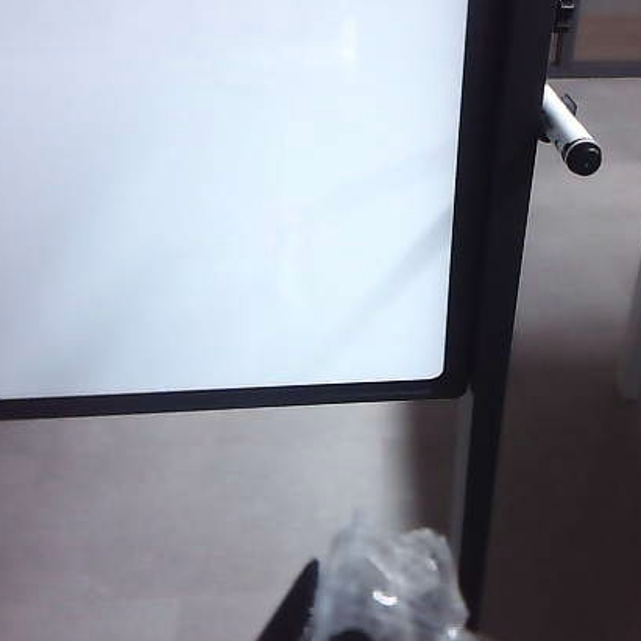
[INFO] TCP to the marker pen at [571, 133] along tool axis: 258 mm
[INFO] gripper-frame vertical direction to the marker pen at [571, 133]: down
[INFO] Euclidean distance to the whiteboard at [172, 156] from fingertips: 299 mm
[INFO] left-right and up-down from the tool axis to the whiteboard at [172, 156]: left 109 mm / down 46 mm
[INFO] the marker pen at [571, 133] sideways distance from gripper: right 84 mm
